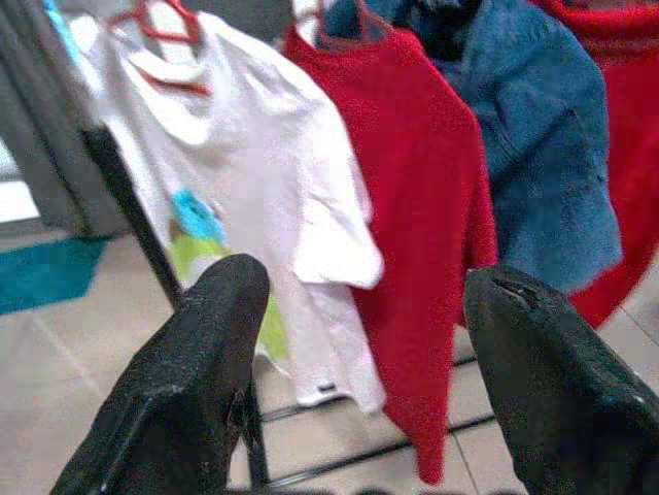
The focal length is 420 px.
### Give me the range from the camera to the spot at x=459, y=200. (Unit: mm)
Approximately 352mm.

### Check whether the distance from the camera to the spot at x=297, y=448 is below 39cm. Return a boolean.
false

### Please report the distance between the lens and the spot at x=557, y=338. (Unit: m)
It's 0.068m away.

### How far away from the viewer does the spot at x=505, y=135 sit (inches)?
Close to 14.3in.

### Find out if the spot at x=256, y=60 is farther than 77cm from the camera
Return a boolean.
false

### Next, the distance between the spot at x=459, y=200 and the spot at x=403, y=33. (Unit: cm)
The distance is about 14.0cm.

